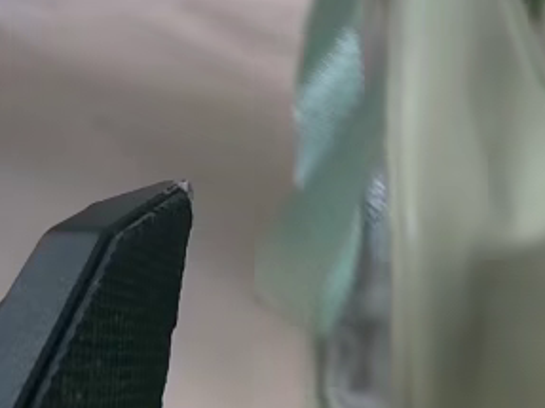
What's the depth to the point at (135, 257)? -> 8.5cm
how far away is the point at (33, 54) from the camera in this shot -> 35.1cm
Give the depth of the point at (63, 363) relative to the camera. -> 6.8cm
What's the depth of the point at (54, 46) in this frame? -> 35.4cm
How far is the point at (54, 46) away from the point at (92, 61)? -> 2.1cm
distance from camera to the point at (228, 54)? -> 35.3cm
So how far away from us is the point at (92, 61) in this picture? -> 34.8cm
